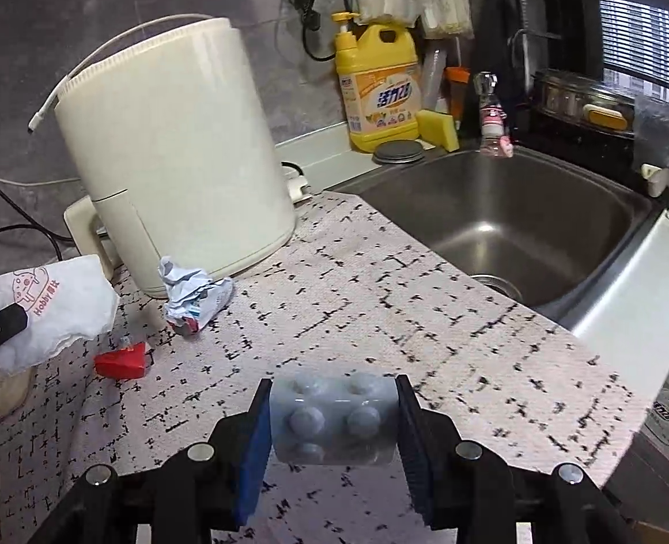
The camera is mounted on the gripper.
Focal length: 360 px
Tell which is farther away: the small red wrapper or the spot at pixel (x=541, y=499).
the small red wrapper
Which is closest to the camera between the cream air fryer near (x=177, y=153) and the spot at pixel (x=253, y=219)?
the cream air fryer near (x=177, y=153)
patterned counter mat visible?
yep
Range to the crumpled paper ball, in cm? Write numbers in words.
thirty centimetres
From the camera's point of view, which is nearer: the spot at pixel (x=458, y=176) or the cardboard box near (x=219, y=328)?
not found
Verify: the spot at pixel (x=567, y=161) has smaller depth from the camera than the spot at pixel (x=62, y=151).
nope
I'd like the distance from the camera to the spot at pixel (x=117, y=144). (in cm) Write numbers in words.
twenty-five centimetres
